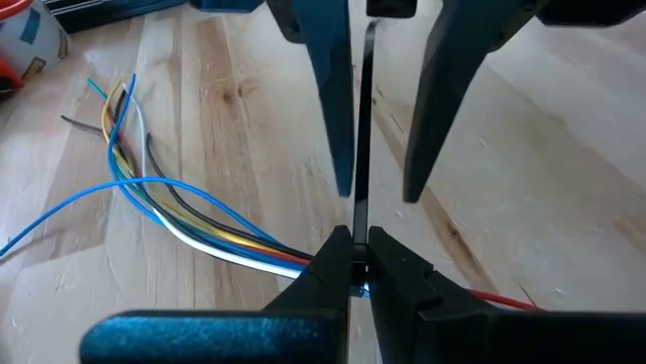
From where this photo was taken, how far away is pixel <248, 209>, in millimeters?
178 mm from the camera.
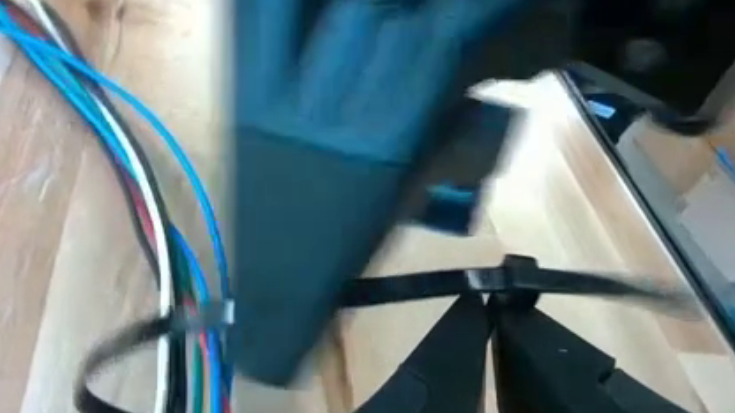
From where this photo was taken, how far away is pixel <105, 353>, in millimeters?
162 mm from the camera.
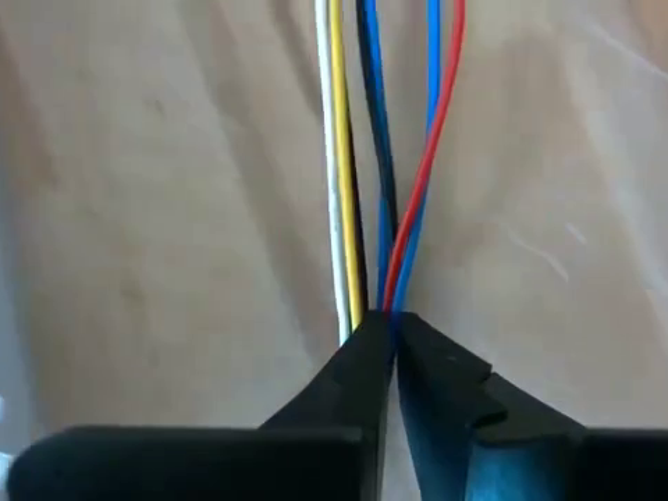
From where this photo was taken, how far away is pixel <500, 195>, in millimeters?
113 mm from the camera.
